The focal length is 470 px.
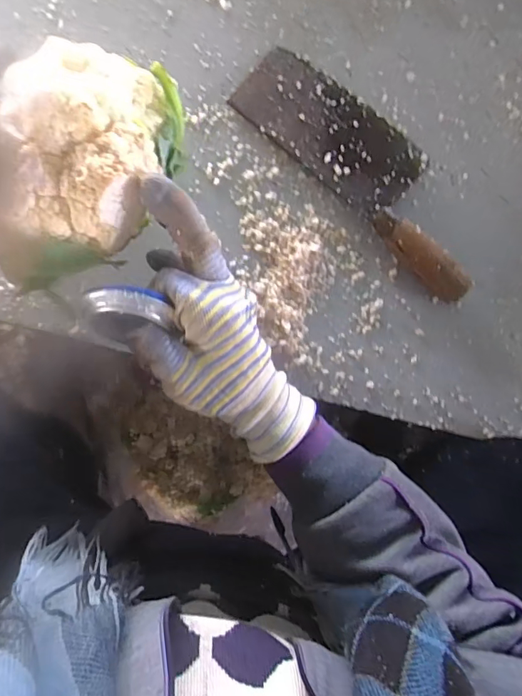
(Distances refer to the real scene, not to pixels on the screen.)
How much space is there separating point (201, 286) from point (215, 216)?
154mm

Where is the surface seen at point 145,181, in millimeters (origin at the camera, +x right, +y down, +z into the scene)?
(-63, -91, 254)

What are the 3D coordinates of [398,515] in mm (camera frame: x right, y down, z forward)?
(85, 103, 287)

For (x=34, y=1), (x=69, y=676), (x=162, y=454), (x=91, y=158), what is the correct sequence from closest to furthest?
(x=69, y=676) → (x=91, y=158) → (x=34, y=1) → (x=162, y=454)

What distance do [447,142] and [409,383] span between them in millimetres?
226

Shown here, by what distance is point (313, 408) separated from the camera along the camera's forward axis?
1.011ft

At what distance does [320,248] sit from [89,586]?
30.4cm

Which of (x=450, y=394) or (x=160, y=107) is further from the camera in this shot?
(x=450, y=394)

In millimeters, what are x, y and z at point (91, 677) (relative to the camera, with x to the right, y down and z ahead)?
(-65, 126, 178)

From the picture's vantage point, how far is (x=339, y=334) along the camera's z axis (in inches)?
16.02

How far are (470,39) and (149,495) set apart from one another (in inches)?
25.51

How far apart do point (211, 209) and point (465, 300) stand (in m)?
0.24

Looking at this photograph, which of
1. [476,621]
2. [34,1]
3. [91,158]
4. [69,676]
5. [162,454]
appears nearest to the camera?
[69,676]

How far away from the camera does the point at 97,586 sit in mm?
217

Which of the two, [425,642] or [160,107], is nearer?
[425,642]

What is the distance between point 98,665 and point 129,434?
484 millimetres

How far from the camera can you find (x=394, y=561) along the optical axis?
28.3 cm

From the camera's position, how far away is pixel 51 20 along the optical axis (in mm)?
392

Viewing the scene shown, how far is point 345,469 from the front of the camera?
29.3 cm

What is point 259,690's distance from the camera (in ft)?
0.71

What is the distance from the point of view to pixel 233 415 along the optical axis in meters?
0.29

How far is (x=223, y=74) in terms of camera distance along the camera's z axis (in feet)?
1.34
